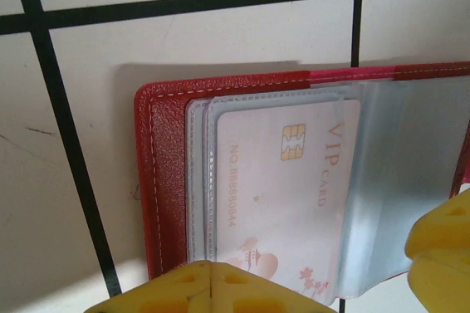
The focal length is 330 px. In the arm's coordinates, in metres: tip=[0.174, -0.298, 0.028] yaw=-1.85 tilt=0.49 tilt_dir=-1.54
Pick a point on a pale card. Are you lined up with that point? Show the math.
Pale card: pixel (281, 198)
Going straight down, the gripper lands at: (193, 259)
Gap right in the picture ≈ 0.030 m
Gap up in the picture ≈ 0.017 m
Picture right, in the arm's axes = (cos(yaw), sin(yaw)) = (cos(-1.85), sin(-1.85)) = (-0.276, -0.961)
Picture up, in the arm's axes = (-sin(yaw), cos(yaw)) = (0.961, -0.276)
Move = gap right × picture right + gap up × picture up = 0.030 × (-0.276, -0.961) + 0.017 × (0.961, -0.276) = (0.008, -0.034) m
New position = tip + move = (0.174, -0.298) + (0.008, -0.034) = (0.182, -0.332) m
Distance to move = √(0.008² + (-0.034)²) = 0.035 m
Lined up (within 0.02 m)? 0.035 ≥ 0.02, so no
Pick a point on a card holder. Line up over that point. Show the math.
Card holder: pixel (160, 182)
Going straight down, the gripper lands at: (193, 259)
Gap right in the picture ≈ -0.009 m
Gap up in the picture ≈ 0.027 m
Picture right, in the arm's axes = (cos(yaw), sin(yaw)) = (cos(-1.85), sin(-1.85)) = (-0.276, -0.961)
Picture up, in the arm's axes = (-sin(yaw), cos(yaw)) = (0.961, -0.276)
Move = gap right × picture right + gap up × picture up = -0.009 × (-0.276, -0.961) + 0.027 × (0.961, -0.276) = (0.028, 0.001) m
New position = tip + move = (0.174, -0.298) + (0.028, 0.001) = (0.202, -0.297) m
Distance to move = √(0.028² + 0.001²) = 0.028 m
Lined up before the move (within 0.02 m)? 0.028 ≥ 0.02, so no
